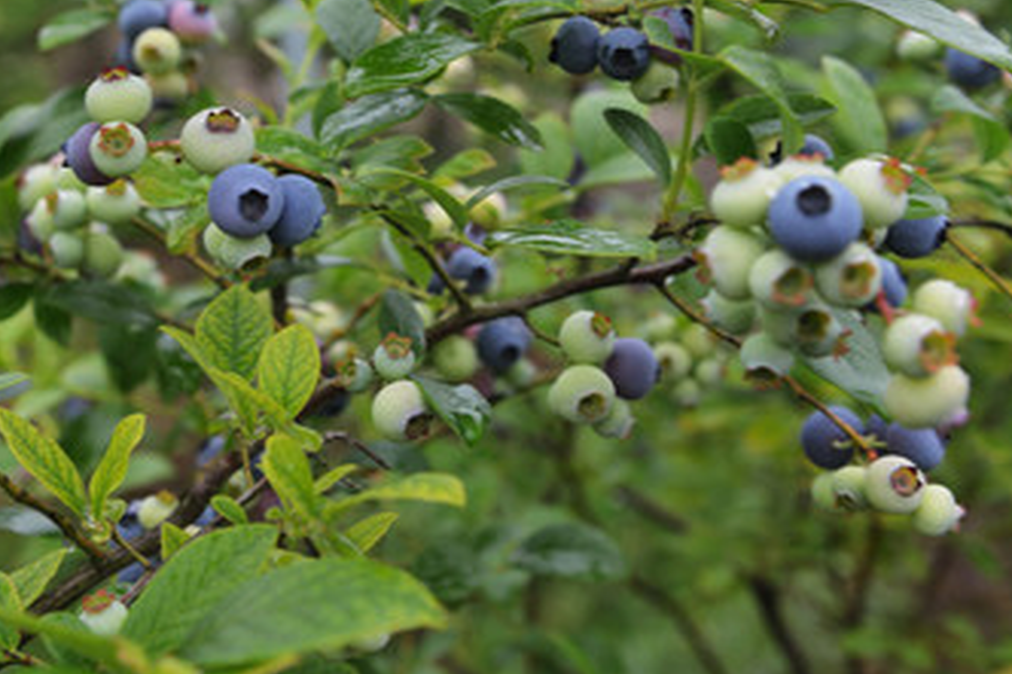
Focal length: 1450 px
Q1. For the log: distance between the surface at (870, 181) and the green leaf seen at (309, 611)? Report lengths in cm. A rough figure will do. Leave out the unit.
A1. 10

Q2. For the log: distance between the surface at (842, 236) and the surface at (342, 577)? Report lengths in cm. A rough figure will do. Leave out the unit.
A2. 8

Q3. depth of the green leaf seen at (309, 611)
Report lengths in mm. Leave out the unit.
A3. 175

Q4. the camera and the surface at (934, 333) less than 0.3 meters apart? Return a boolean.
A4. true

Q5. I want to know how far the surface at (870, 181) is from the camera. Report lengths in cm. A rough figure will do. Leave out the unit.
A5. 20

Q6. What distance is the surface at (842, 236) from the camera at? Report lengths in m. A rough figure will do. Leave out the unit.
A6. 0.19

